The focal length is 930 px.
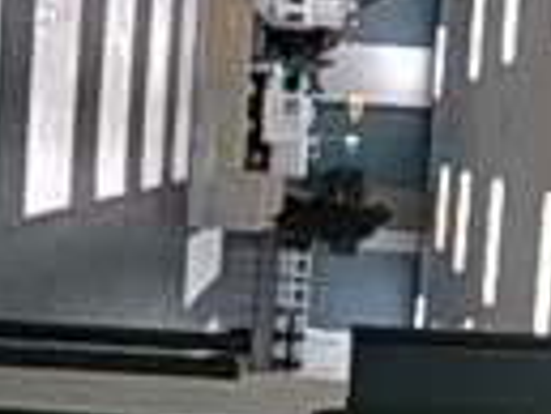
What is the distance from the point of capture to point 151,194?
17.062ft

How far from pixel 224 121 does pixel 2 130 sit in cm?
378.2

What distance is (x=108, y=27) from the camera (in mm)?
4135

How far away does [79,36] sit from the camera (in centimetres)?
371.6

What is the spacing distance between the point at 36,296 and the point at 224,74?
354.4 centimetres

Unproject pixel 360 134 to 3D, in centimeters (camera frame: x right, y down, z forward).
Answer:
(109.8, -92.6, 1168.1)

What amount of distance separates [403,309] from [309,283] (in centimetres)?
132.8

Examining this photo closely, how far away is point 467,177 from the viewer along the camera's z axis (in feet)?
32.173

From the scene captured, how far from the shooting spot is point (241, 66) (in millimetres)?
6738

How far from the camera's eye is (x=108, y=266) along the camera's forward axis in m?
4.393

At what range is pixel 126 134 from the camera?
4547mm

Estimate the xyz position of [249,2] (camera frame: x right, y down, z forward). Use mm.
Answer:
(-177, -1501, 6756)

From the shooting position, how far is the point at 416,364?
1726mm

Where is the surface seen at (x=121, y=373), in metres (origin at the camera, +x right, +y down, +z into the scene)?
(-0.395, 0.433, 2.456)

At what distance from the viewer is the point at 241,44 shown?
6730 mm
